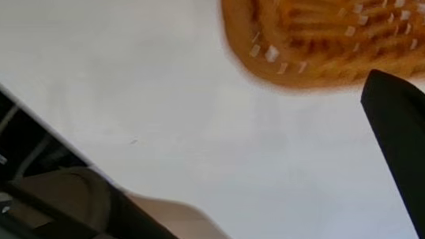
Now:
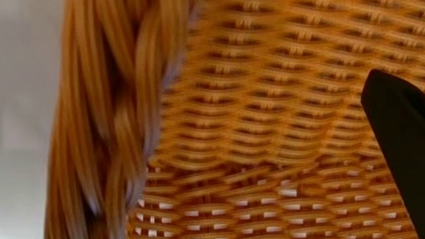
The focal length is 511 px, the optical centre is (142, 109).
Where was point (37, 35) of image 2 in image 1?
out of view
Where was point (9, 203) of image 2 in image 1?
out of view
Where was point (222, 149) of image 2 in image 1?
out of view
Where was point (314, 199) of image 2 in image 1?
out of view
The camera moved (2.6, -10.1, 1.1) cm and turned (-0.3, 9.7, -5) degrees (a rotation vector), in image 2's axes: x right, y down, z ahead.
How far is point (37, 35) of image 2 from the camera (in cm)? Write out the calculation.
Match in image 1: out of view, so can't triangulate
Depth ~ 15.7 cm
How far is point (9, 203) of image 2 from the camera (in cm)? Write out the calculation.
Match in image 1: out of view, so can't triangulate
Depth ~ 20.2 cm
